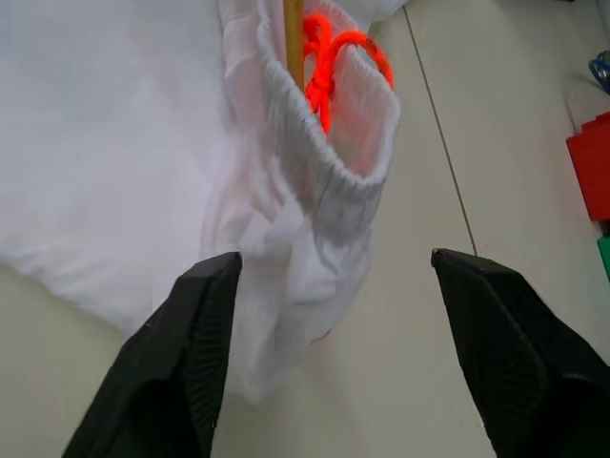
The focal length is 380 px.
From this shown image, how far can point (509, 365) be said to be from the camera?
67 millimetres

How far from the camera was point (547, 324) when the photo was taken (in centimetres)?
6.3

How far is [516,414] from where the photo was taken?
0.065m

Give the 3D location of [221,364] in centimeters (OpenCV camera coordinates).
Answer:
(-1.6, 2.8, 7.8)

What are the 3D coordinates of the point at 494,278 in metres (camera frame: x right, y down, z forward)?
(0.038, 0.010, 0.073)

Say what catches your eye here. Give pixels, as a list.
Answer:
- thin yellow-tan wire hanger (294,42)

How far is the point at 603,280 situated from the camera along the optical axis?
1.444ft

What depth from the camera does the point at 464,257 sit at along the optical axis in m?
0.090

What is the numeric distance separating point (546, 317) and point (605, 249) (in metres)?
0.482

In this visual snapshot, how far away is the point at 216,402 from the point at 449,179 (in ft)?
0.971

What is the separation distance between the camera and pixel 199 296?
7.2 cm

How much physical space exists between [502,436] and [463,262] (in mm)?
34

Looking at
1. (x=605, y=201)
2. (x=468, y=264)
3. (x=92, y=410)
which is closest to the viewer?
(x=92, y=410)

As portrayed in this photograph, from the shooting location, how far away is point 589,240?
0.436 meters

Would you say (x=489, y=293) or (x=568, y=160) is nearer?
(x=489, y=293)

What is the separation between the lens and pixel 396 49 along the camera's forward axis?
1.047ft

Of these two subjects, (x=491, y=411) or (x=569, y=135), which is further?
(x=569, y=135)

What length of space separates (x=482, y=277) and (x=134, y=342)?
66mm
